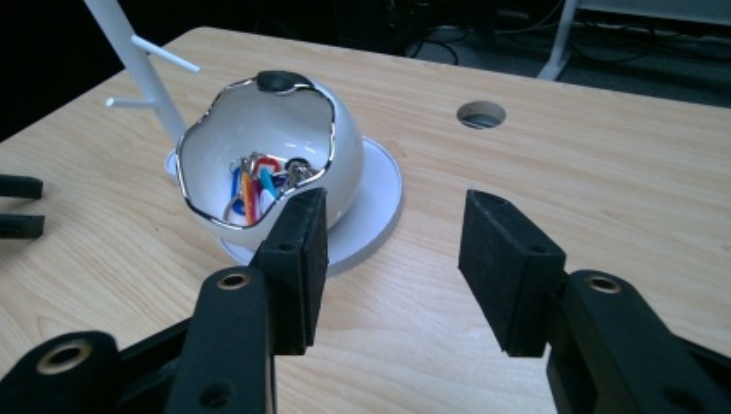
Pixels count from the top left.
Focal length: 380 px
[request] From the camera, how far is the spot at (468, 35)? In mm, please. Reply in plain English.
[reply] About 1866 millimeters.
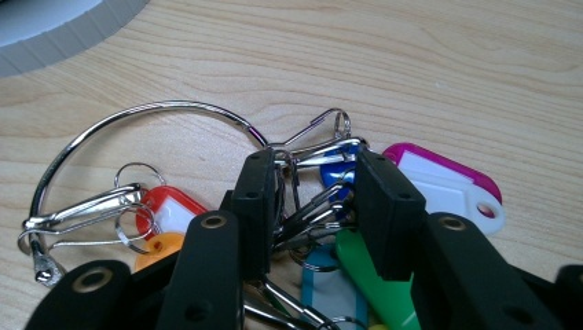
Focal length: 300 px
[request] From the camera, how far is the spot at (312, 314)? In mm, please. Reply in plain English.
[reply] About 86 millimeters.
